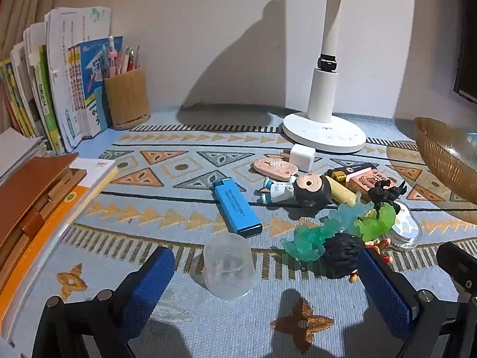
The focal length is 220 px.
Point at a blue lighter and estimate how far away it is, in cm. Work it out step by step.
Position in the image: (237, 207)
Opposite edges: (222, 216), (246, 201)
Size in the image = sqrt((246 - 222)**2 + (216 - 201)**2) = 28 px
True size ~ 2.8 cm
Distance = focal length * true size / size in the image = 220 * 2.8 / 28 = 22.0 cm
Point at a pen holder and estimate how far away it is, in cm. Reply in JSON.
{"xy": [127, 97], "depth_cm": 35.4}
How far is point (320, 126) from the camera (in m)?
0.383
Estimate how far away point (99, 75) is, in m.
0.320
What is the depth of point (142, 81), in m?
0.370
